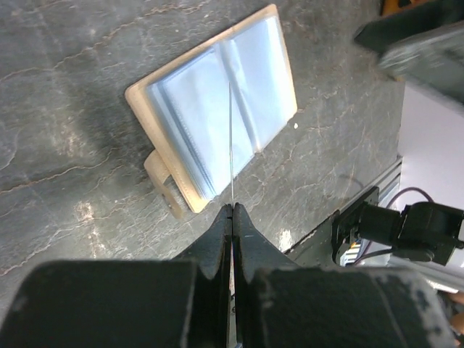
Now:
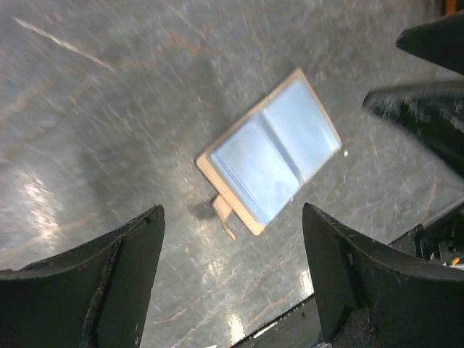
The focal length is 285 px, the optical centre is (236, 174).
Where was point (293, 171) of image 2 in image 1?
[248, 133]
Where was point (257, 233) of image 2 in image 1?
[197, 211]
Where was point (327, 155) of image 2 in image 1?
[284, 121]
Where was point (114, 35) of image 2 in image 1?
out of view
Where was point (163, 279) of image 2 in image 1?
hidden
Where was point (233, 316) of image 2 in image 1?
hidden
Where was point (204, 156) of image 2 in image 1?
[139, 87]
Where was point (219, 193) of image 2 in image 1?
[154, 148]
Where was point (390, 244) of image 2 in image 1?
[315, 229]
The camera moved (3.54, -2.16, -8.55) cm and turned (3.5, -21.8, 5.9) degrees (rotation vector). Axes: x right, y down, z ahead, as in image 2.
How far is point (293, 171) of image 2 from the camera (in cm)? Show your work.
Match in image 1: (248, 133)
Lens distortion: small
Corrected for the turn = (248, 133) rotated by (-3.5, 21.8, -5.9) degrees = (359, 141)
Shift in x = 359 − 293 = 66 px
Pixels from centre = 359 − 236 = 123 px
Depth = (focal length × move right − pixels from centre × move ahead) / shift = (285 × 3.54 − 123 × (-8.55)) / 66 = (1008.9 − (-1051.65)) / 66 = 2060.55 / 66 = 31.2 cm
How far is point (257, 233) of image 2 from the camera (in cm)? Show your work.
Match in image 1: (197, 211)
Lens distortion: small
Corrected for the turn = (197, 211) rotated by (-3.5, 21.8, -5.9) degrees = (312, 228)
Shift in x = 312 − 257 = 55 px
Pixels from centre = 312 − 236 = 76 px
Depth = (focal length × move right − pixels from centre × move ahead) / shift = (285 × 3.54 − 76 × (-8.55)) / 55 = (1008.9 − (-649.8)) / 55 = 1658.7 / 55 = 30.2 cm
